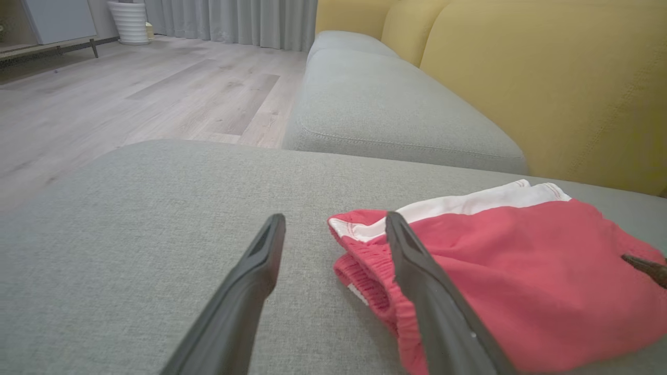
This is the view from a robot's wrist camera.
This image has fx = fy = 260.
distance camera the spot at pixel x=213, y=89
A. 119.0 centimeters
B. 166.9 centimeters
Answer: B
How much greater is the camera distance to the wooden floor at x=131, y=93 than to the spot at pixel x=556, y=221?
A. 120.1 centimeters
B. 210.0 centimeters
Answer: A
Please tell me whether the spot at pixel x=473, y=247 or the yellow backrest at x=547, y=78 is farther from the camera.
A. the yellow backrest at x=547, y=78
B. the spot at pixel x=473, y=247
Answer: A
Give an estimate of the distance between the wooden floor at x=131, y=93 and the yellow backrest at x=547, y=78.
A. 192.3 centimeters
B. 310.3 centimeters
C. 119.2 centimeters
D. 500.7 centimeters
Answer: A
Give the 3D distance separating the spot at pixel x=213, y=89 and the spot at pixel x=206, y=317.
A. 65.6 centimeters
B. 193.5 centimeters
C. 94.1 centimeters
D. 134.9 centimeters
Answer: B
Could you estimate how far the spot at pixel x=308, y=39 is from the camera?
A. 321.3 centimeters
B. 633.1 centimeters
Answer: A
